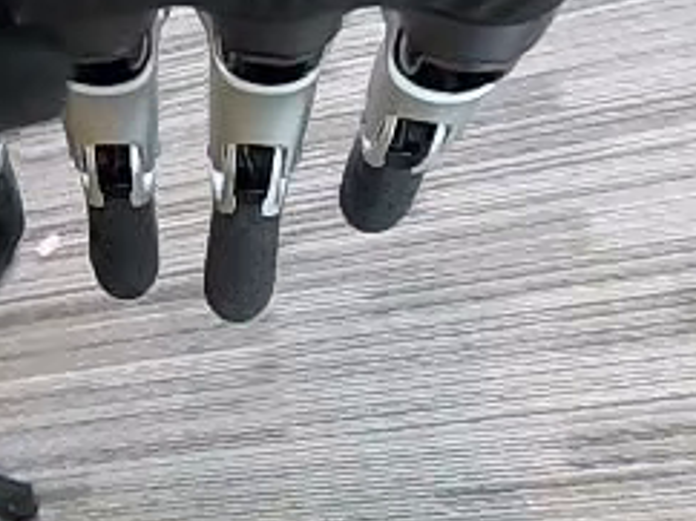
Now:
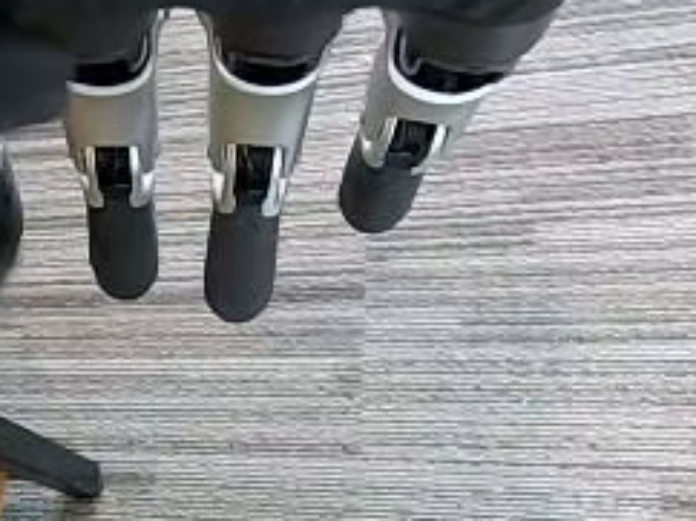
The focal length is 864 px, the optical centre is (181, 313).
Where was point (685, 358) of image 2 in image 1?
[574, 303]
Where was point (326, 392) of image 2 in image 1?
[246, 381]
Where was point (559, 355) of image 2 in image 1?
[459, 316]
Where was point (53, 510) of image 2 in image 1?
out of view
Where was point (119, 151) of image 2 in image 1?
on the gripper
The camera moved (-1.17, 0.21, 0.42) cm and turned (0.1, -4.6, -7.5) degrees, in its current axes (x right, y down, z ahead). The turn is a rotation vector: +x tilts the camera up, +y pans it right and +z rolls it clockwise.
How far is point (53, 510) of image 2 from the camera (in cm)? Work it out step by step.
Match in image 1: out of view, so can't triangulate
Depth by eye ≈ 60.1 cm
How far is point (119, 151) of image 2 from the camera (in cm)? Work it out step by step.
Match in image 1: it moves with the camera, so can't triangulate
Depth by eye ≈ 14.0 cm
